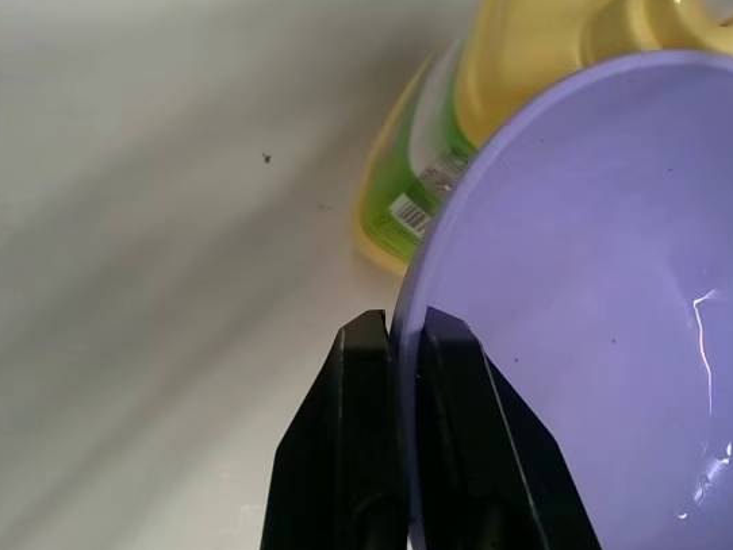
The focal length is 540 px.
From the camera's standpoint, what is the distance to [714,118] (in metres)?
0.12

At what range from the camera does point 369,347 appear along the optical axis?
76mm

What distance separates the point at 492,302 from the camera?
123 millimetres

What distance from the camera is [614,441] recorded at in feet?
0.45

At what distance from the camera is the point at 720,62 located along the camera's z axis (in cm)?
10.6

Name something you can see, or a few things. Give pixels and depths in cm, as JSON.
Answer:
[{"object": "wall", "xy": [403, 323], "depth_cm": 8.2}, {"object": "bowl", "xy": [699, 360], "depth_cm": 14.5}]

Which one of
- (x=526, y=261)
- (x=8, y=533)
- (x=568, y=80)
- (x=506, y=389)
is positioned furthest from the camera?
(x=8, y=533)

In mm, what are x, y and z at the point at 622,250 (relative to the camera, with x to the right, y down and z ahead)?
(66, -6, 136)

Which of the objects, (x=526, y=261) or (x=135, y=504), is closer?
(x=526, y=261)

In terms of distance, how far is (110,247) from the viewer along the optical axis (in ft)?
0.78

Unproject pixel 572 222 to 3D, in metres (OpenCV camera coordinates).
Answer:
(0.050, -0.013, 0.129)

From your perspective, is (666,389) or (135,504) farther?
(135,504)

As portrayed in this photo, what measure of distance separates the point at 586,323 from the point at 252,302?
15.9 cm

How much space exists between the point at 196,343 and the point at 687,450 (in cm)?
19.2

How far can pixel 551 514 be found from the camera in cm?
5.9

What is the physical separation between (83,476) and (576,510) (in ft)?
0.72

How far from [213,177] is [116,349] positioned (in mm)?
90

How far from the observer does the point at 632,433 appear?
138 mm
